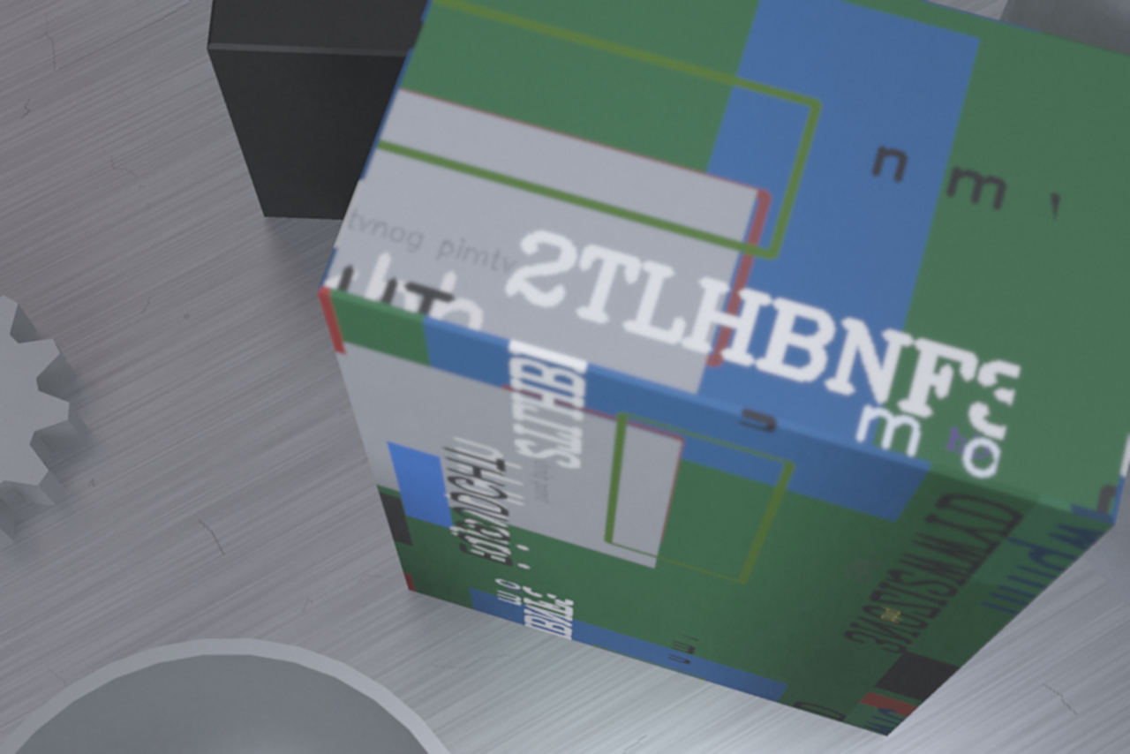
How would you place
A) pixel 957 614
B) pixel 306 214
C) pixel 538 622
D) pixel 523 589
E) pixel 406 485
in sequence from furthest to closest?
1. pixel 306 214
2. pixel 538 622
3. pixel 523 589
4. pixel 406 485
5. pixel 957 614

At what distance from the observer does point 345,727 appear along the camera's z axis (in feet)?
1.171

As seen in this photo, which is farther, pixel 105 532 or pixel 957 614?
pixel 105 532

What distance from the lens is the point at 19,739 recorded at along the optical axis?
340mm

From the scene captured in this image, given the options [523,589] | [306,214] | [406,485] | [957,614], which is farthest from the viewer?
[306,214]

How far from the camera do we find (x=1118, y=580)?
1.260ft

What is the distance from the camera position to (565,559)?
0.323 meters

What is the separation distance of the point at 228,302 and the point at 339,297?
181 mm

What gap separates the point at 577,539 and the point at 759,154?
9.0 cm

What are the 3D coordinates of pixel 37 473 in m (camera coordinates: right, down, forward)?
(-0.107, 0.020, 0.380)

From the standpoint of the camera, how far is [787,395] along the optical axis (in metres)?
0.230

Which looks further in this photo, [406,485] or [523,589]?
[523,589]

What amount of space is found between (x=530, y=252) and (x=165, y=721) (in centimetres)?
16.5

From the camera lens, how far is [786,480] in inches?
9.74

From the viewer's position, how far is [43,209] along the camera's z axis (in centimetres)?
41.6

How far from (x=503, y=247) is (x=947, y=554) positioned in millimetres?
75

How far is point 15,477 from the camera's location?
0.379m

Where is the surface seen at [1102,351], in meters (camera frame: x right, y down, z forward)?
(0.067, -0.003, 0.232)

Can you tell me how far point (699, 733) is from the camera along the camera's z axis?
1.240 feet

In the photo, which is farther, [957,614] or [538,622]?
[538,622]

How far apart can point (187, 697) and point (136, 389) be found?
7.7cm

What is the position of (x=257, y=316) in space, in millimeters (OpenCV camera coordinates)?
(-67, -13, 408)

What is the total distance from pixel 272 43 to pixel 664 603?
12.5cm
